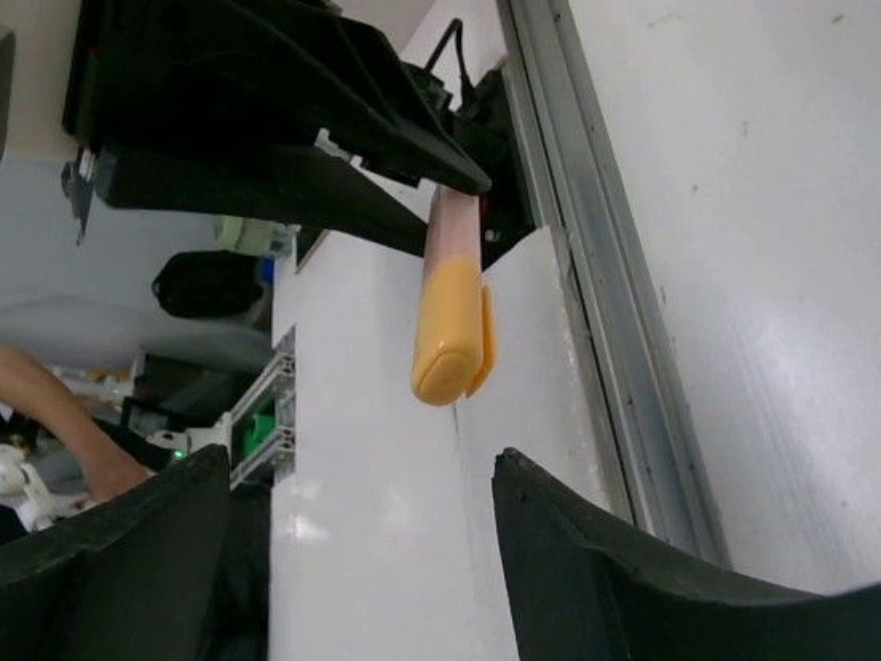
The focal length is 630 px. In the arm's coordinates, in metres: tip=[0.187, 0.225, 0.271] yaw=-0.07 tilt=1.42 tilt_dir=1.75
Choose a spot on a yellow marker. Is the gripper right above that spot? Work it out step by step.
Yellow marker: at (454, 358)
Where the gripper would land: (871, 549)
Offset right in the image ≈ 0.015 m (as if seen from straight overhead; perspective puts the point's pixel left of the landing spot)
Offset up in the image ≈ 0.024 m
Image right, in the arm's axes = (cos(yaw), sin(yaw)) = (cos(-0.07), sin(-0.07)) = (0.998, -0.070)
Image up, in the arm's axes = (-sin(yaw), cos(yaw)) = (0.070, 0.998)
Move = offset right × image right + offset up × image up = 0.015 × (0.998, -0.070) + 0.024 × (0.070, 0.998) = (0.017, 0.023) m
New position = tip + move = (0.187, 0.225) + (0.017, 0.023) = (0.204, 0.248) m
Distance to move = √(0.017² + 0.023²) = 0.029 m
Lined up (within 0.02 m)? 0.029 ≥ 0.02, so no
